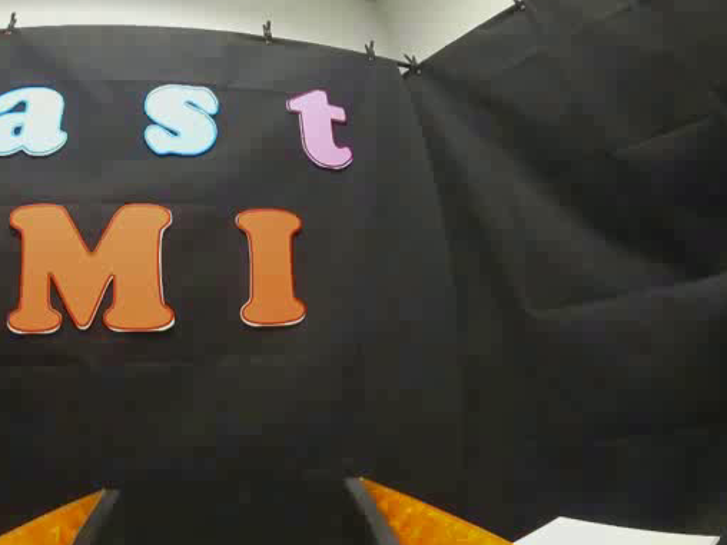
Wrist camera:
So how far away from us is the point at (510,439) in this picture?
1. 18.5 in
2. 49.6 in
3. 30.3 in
2. 49.6 in
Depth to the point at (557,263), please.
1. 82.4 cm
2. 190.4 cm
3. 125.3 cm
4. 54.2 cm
3. 125.3 cm
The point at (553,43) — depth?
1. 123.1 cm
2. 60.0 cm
1. 123.1 cm
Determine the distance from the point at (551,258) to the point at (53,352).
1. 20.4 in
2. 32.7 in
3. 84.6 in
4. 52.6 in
4. 52.6 in
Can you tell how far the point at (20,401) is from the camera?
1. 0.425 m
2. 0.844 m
2. 0.844 m
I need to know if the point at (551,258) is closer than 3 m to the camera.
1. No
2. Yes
2. Yes
